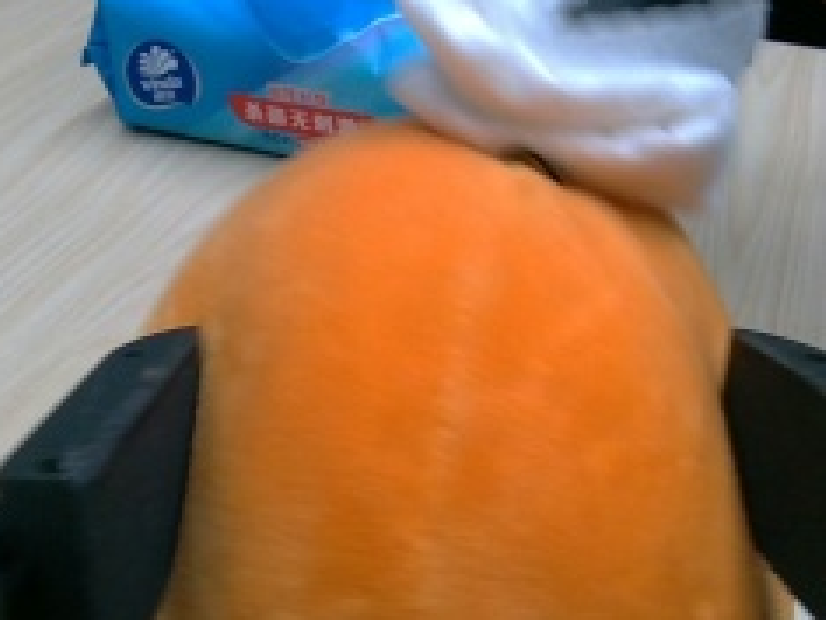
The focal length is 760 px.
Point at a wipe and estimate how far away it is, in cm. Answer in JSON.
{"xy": [593, 89], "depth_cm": 10.2}
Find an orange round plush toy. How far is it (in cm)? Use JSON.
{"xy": [470, 576], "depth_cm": 7.1}
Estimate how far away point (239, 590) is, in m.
0.074
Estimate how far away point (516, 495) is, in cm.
7.3
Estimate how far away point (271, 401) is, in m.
0.079
